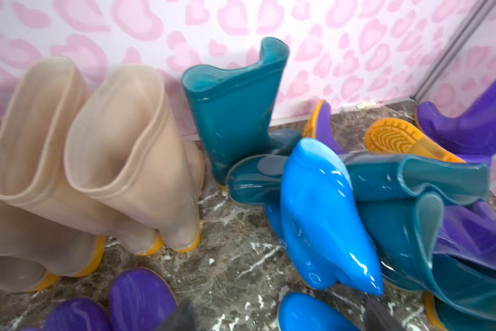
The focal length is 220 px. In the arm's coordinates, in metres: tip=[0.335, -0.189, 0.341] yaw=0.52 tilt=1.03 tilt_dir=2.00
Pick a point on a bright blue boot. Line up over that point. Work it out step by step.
Bright blue boot: at (329, 243)
Going straight down, the gripper lands at: (251, 325)
Gap right in the picture: about 0.079 m
Gap up in the picture: about 0.073 m
Picture right, in the arm's axes = (cos(yaw), sin(yaw)) = (cos(0.52), sin(0.52)) = (0.868, 0.497)
Picture up, in the arm's axes = (-sin(yaw), cos(yaw)) = (-0.497, 0.868)
Move = gap right * picture right + gap up * picture up = 0.079 * (0.868, 0.497) + 0.073 * (-0.497, 0.868) = (0.032, 0.103) m
Goal = tip + move = (0.335, -0.189) + (0.032, 0.103) = (0.367, -0.086) m
Distance to move = sqrt(0.032^2 + 0.103^2) = 0.108 m
Lined up before the move (within 0.02 m)? 0.108 >= 0.02, so no
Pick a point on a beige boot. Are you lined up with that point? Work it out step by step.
Beige boot: at (127, 113)
Going straight down, the gripper lands at: (251, 325)
Gap right in the picture: about -0.175 m
Gap up in the picture: about 0.208 m
Picture right, in the arm's axes = (cos(yaw), sin(yaw)) = (cos(0.52), sin(0.52)) = (0.868, 0.497)
Picture up, in the arm's axes = (-sin(yaw), cos(yaw)) = (-0.497, 0.868)
Move = gap right * picture right + gap up * picture up = -0.175 * (0.868, 0.497) + 0.208 * (-0.497, 0.868) = (-0.255, 0.094) m
Goal = tip + move = (0.335, -0.189) + (-0.255, 0.094) = (0.080, -0.095) m
Distance to move = sqrt((-0.255)^2 + 0.094^2) = 0.272 m
Lined up (within 0.02 m)? 0.272 >= 0.02, so no
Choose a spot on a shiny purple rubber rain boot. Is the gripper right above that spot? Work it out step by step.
Shiny purple rubber rain boot: at (79, 316)
Going straight down, the gripper lands at: (251, 325)
Gap right in the picture: about -0.255 m
Gap up in the picture: about 0.009 m
Picture right, in the arm's axes = (cos(yaw), sin(yaw)) = (cos(0.52), sin(0.52)) = (0.868, 0.497)
Picture up, in the arm's axes = (-sin(yaw), cos(yaw)) = (-0.497, 0.868)
Move = gap right * picture right + gap up * picture up = -0.255 * (0.868, 0.497) + 0.009 * (-0.497, 0.868) = (-0.226, -0.119) m
Goal = tip + move = (0.335, -0.189) + (-0.226, -0.119) = (0.109, -0.308) m
Distance to move = sqrt((-0.226)^2 + (-0.119)^2) = 0.255 m
Lined up (within 0.02 m)? 0.255 >= 0.02, so no
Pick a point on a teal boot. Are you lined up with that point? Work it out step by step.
Teal boot: at (230, 97)
Going straight down, the gripper lands at: (251, 325)
Gap right in the picture: about -0.051 m
Gap up in the picture: about 0.238 m
Picture right, in the arm's axes = (cos(yaw), sin(yaw)) = (cos(0.52), sin(0.52)) = (0.868, 0.497)
Picture up, in the arm's axes = (-sin(yaw), cos(yaw)) = (-0.497, 0.868)
Move = gap right * picture right + gap up * picture up = -0.051 * (0.868, 0.497) + 0.238 * (-0.497, 0.868) = (-0.163, 0.181) m
Goal = tip + move = (0.335, -0.189) + (-0.163, 0.181) = (0.172, -0.008) m
Distance to move = sqrt((-0.163)^2 + 0.181^2) = 0.244 m
Lined up (within 0.02 m)? 0.244 >= 0.02, so no
